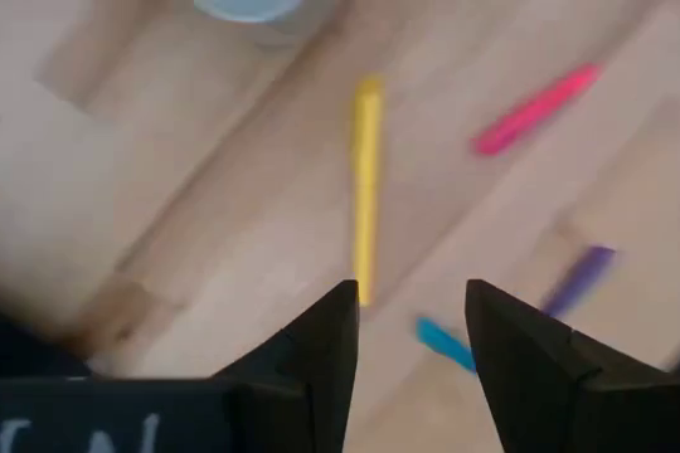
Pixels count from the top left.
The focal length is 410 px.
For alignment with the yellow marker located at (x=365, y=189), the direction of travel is left.
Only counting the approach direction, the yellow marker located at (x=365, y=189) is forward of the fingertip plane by 5in.
